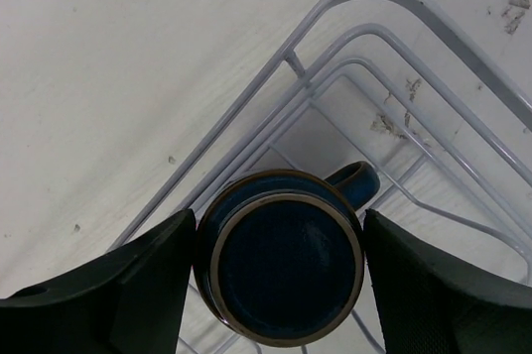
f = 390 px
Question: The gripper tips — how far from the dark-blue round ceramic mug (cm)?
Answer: 2.4

